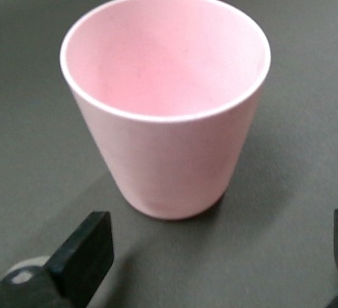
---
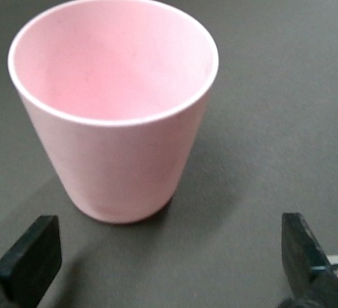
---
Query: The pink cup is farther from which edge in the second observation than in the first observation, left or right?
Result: Right
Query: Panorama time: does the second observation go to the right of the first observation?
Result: Yes
